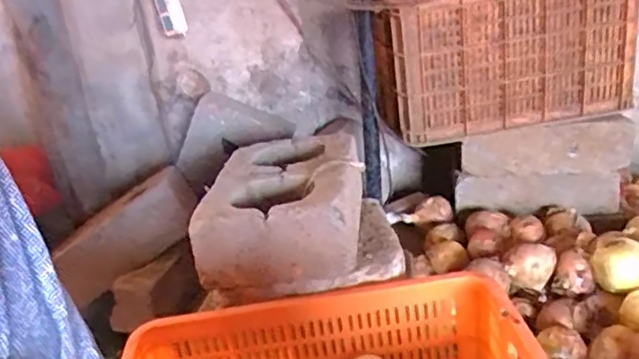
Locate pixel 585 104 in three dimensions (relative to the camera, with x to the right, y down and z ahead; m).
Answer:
(0.568, -0.159, 1.318)

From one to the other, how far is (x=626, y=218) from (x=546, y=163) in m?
0.21

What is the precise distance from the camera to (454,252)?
1.32 meters

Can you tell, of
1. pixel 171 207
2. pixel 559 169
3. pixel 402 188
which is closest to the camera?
pixel 171 207

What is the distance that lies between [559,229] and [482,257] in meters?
0.20

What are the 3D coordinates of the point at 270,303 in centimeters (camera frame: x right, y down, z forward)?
(-7.1, 18.1, 90.7)

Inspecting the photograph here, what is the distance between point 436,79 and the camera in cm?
125.1

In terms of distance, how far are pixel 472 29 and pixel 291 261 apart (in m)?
0.63

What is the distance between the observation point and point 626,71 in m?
1.32

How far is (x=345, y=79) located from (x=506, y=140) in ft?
1.54

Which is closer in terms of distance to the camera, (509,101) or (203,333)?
(203,333)

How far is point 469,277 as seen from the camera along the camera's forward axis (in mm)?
901

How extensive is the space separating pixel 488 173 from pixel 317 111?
0.50 metres

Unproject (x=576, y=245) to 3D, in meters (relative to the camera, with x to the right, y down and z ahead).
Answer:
(0.512, 0.130, 1.229)

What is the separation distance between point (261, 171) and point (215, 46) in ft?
2.00

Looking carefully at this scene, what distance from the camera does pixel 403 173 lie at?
180.4cm

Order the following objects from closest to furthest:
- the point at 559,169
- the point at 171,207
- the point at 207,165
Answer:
the point at 171,207, the point at 559,169, the point at 207,165

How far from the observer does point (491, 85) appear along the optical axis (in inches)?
49.98

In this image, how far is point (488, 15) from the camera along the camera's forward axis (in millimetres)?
1213

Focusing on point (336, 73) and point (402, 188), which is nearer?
point (336, 73)

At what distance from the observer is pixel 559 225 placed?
1.36 metres

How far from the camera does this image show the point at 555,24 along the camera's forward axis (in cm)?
121.3

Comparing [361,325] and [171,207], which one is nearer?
[361,325]
